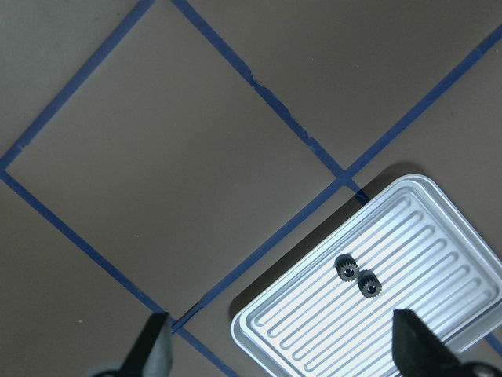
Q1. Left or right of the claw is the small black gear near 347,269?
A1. right

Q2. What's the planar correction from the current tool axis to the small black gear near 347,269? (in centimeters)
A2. right 8.3 cm, down 4.5 cm

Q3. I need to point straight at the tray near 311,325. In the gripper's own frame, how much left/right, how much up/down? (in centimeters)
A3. right 5.0 cm, down 11.5 cm

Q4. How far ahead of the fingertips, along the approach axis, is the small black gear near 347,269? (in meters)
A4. 0.202 m

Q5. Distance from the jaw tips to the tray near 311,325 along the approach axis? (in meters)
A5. 0.223 m

